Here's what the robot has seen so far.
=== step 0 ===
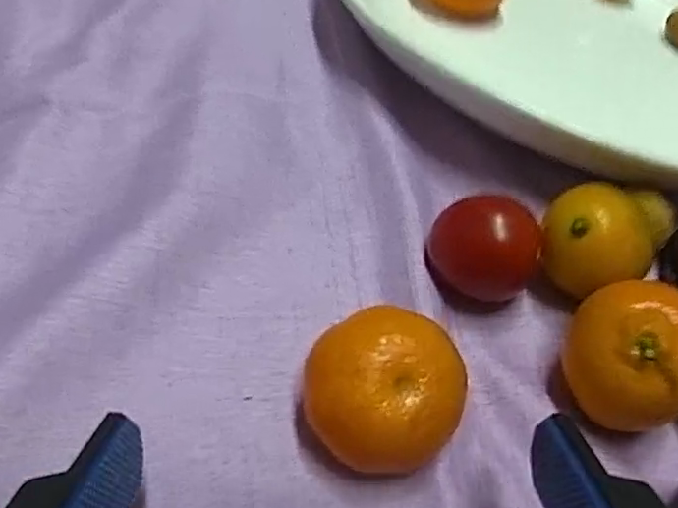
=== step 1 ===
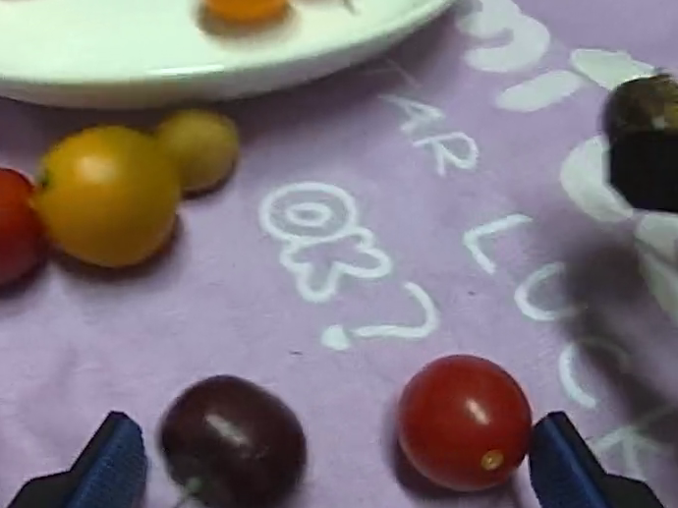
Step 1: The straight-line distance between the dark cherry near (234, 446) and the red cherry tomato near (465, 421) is 45 mm.
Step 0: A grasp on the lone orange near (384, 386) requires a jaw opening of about 37 mm.
